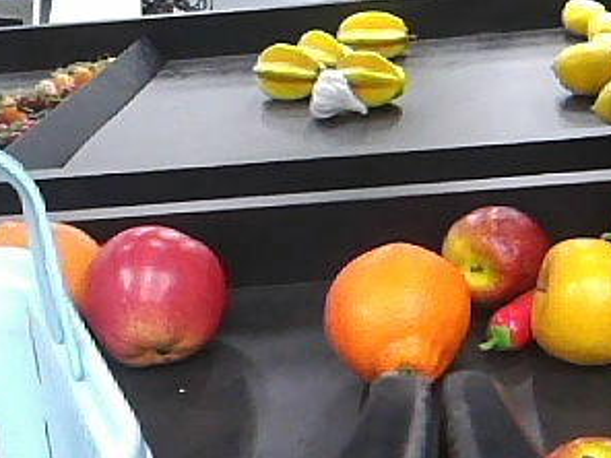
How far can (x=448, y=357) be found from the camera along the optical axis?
63.9cm

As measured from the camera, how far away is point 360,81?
1.20 meters

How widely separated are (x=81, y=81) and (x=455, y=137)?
2.020 ft

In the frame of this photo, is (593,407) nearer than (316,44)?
Yes

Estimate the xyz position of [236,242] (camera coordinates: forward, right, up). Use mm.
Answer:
(808, -53, -11)

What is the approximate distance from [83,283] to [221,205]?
0.394 feet

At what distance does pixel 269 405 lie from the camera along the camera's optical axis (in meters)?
0.66

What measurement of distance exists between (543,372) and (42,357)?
1.001ft

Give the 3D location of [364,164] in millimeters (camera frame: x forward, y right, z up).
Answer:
(875, 50, 55)

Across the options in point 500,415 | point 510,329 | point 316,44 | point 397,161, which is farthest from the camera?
point 316,44

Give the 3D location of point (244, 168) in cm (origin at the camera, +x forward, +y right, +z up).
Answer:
(89.3, -5.2, 5.2)

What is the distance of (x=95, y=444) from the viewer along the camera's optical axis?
370mm

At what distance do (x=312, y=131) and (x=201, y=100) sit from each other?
243 millimetres

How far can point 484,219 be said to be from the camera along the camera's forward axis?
714 millimetres

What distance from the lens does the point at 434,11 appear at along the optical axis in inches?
58.74

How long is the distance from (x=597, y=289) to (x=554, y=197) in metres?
0.17

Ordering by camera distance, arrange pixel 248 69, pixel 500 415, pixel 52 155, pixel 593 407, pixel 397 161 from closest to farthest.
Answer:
1. pixel 500 415
2. pixel 593 407
3. pixel 397 161
4. pixel 52 155
5. pixel 248 69

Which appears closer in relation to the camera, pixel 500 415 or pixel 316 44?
pixel 500 415

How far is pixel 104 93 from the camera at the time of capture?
135.4 centimetres

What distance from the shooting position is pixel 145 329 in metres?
0.69

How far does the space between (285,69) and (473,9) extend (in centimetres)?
36.3

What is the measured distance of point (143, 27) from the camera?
5.165 ft

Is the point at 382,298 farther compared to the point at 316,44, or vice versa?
the point at 316,44
